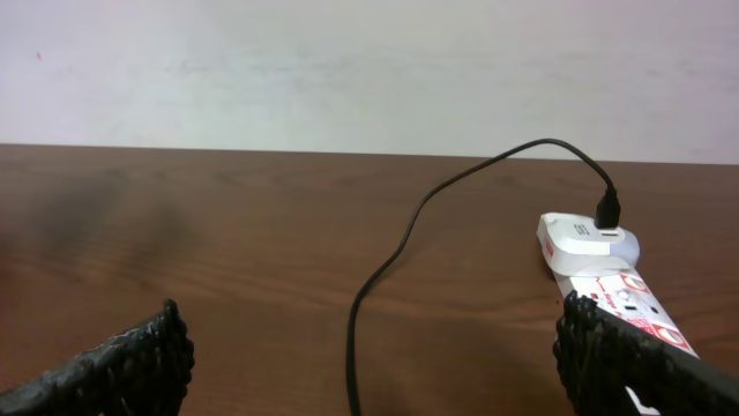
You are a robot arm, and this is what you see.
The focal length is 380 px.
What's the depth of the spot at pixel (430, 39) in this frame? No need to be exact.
Looks like 21 inches.
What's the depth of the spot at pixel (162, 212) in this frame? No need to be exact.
Looks like 20 inches.
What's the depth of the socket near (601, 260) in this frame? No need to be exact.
Looks like 12 inches.
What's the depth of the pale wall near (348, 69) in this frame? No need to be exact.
Looks like 22 inches.
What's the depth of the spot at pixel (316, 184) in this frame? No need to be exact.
Looks like 21 inches.
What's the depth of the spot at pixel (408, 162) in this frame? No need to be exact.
Looks like 23 inches.
